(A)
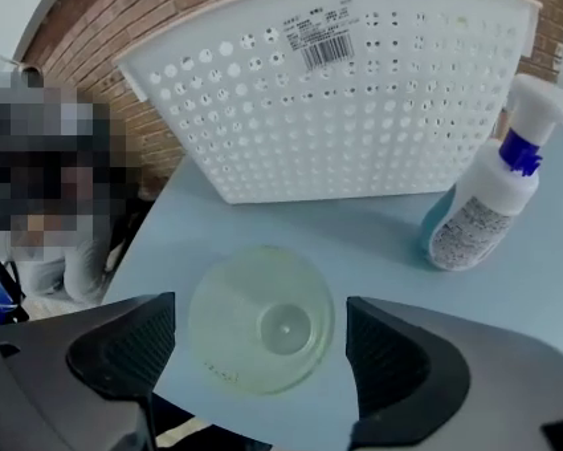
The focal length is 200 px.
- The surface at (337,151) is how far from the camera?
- 18.5 centimetres or so.
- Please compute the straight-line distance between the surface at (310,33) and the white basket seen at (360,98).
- Roughly 6.3 centimetres in a straight line.
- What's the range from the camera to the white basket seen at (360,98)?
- The white basket seen at (360,98) sits about 13.6 centimetres away.
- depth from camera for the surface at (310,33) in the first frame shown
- It's roughly 9.7 centimetres from the lens.
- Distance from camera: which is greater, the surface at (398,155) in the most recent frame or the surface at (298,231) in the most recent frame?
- The surface at (298,231) in the most recent frame is the farther one.
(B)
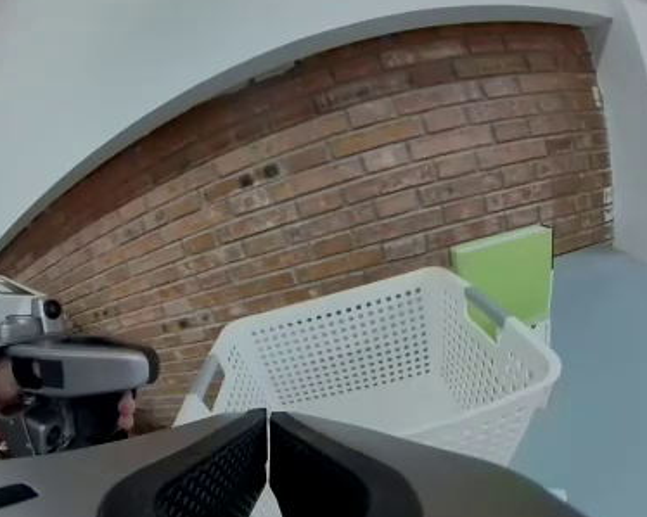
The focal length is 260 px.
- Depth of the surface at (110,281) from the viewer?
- Approximately 75.0 centimetres.
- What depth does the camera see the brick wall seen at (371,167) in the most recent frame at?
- It's about 67.0 centimetres away.
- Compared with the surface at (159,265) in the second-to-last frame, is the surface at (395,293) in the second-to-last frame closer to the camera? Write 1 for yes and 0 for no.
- 1
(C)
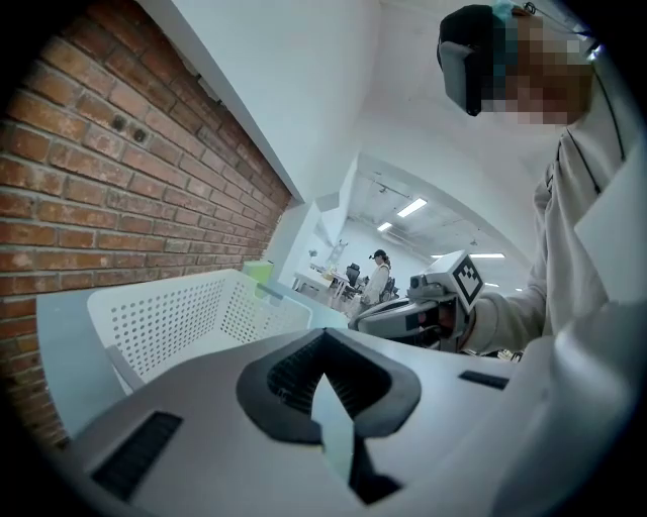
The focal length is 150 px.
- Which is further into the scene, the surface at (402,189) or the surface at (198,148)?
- The surface at (402,189) is further.
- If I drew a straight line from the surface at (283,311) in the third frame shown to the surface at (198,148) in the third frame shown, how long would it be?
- Roughly 61.4 centimetres in a straight line.
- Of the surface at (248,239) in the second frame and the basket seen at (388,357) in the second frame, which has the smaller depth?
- The basket seen at (388,357) in the second frame sits closer.
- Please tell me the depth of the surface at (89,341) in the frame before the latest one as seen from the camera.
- 12.7 centimetres.
